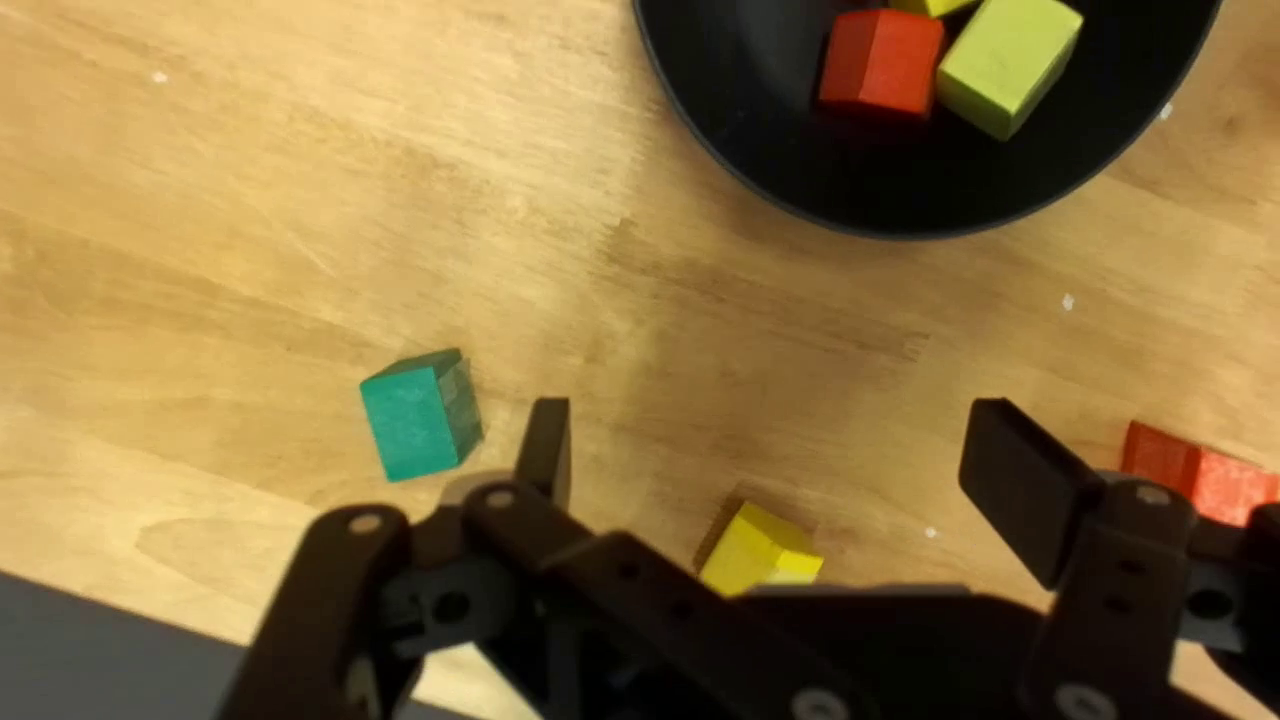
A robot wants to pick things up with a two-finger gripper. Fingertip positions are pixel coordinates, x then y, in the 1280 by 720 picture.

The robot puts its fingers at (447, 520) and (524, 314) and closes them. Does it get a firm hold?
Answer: No

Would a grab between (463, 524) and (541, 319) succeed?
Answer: No

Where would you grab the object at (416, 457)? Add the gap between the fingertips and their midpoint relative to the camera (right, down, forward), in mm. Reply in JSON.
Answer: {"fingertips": [[403, 507], [459, 294]], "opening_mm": 89, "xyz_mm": [-82, 16, 286]}

